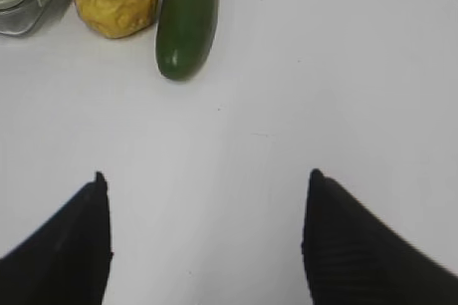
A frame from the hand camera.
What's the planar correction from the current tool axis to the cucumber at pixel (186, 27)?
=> 1.2 centimetres left, 3.3 centimetres down.
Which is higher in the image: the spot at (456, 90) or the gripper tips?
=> The spot at (456, 90).
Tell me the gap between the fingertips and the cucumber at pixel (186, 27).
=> 29.8 centimetres.
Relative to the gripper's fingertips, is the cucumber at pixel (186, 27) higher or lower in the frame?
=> Higher.
